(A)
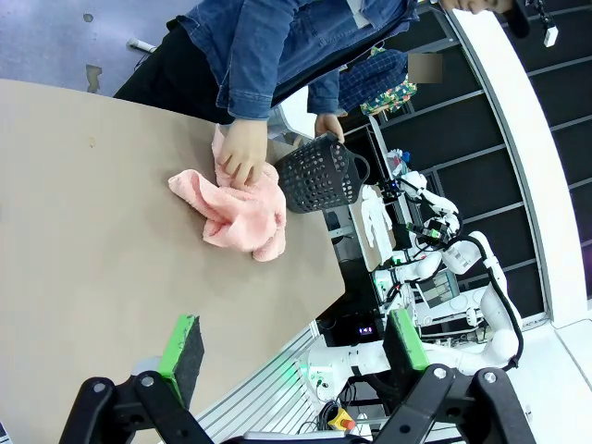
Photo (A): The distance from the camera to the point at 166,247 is 572 mm.
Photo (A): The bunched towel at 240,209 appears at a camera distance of 698 mm.
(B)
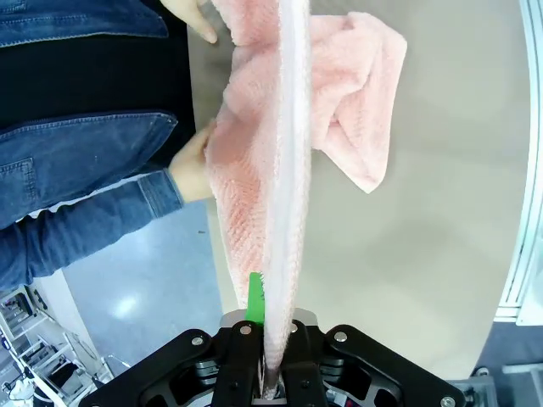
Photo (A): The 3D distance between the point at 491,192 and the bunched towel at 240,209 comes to 4101 mm.
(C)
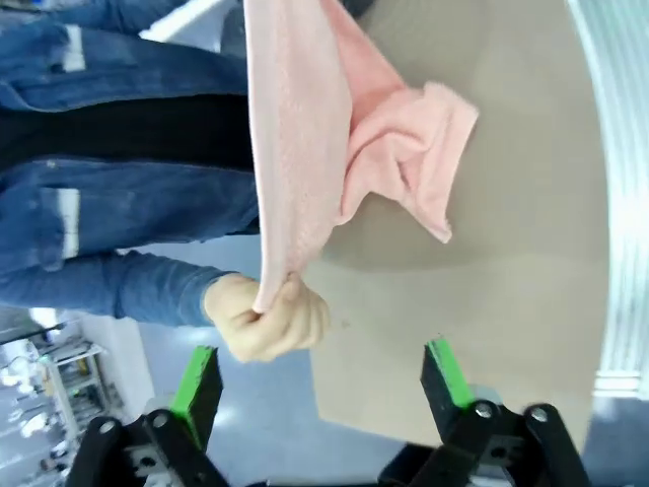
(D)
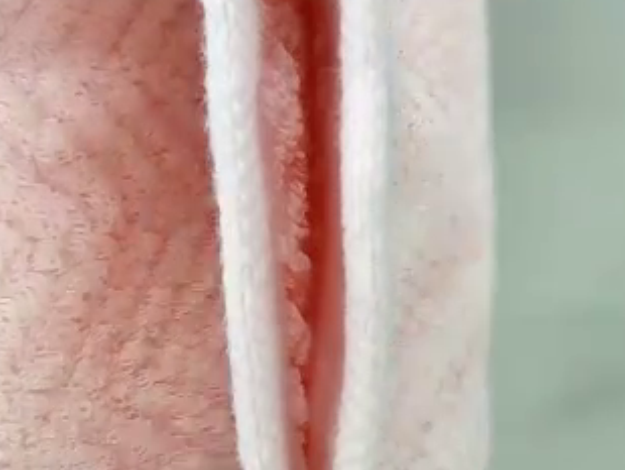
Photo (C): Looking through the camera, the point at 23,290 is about 415 mm away.
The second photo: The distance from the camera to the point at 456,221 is 448 mm.
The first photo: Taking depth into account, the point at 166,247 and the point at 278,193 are 348 mm apart.
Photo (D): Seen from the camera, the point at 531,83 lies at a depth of 473 mm.
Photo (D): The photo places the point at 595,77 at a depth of 458 mm.
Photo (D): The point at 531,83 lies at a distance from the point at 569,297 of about 149 mm.
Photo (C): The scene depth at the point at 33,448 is 3206 mm.
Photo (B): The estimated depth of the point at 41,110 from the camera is 295 mm.
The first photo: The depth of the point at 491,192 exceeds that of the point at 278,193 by 2973 mm.
